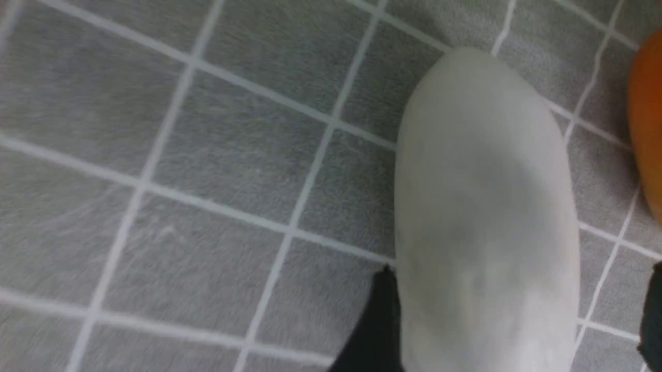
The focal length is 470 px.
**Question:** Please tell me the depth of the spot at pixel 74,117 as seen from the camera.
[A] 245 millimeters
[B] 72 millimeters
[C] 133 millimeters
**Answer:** C

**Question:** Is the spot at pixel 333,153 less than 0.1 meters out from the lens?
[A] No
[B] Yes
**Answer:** A

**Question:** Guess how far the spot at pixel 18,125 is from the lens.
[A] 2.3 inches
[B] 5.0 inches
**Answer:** B

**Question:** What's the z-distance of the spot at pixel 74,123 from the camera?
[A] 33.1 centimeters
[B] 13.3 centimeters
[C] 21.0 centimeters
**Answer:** B

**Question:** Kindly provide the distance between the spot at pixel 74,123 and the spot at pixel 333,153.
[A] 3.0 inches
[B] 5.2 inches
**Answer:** A

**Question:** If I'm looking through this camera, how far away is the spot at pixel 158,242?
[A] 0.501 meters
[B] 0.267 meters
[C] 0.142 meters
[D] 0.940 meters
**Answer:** C

